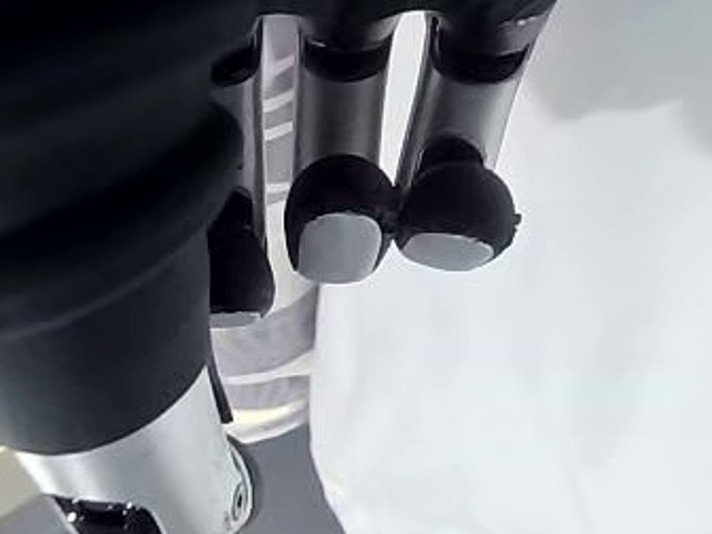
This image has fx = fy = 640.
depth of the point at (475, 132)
123 millimeters
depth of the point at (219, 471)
87 millimeters
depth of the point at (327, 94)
125 millimeters
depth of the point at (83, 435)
68 millimeters
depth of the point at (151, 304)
62 millimeters
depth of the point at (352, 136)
129 millimeters
